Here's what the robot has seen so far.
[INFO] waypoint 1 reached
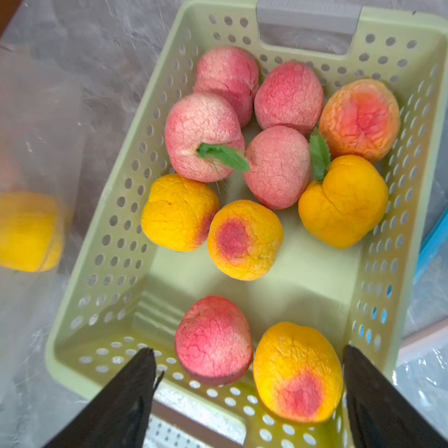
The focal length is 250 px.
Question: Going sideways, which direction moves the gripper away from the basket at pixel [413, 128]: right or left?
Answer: Left.

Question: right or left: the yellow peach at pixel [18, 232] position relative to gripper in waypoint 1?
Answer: Left.

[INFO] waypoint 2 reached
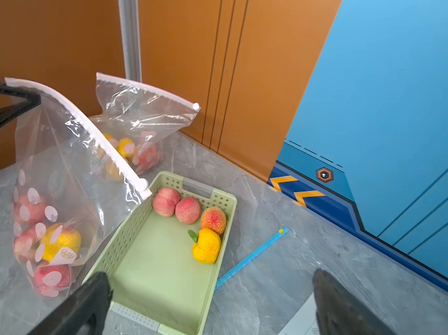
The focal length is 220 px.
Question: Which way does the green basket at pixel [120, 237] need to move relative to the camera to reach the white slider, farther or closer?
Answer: Closer.

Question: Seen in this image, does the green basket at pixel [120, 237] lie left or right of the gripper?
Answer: Left.

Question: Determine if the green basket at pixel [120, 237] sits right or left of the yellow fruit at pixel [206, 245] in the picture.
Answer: Left.

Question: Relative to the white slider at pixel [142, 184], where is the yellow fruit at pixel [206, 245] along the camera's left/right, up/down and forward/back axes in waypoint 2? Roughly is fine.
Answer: 79 mm right, 143 mm down, 184 mm forward.

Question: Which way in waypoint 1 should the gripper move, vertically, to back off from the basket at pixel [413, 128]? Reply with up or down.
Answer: Down.

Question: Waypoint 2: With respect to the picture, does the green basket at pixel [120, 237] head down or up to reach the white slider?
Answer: Up.

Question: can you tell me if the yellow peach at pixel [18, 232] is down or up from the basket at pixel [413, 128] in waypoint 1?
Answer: Down.

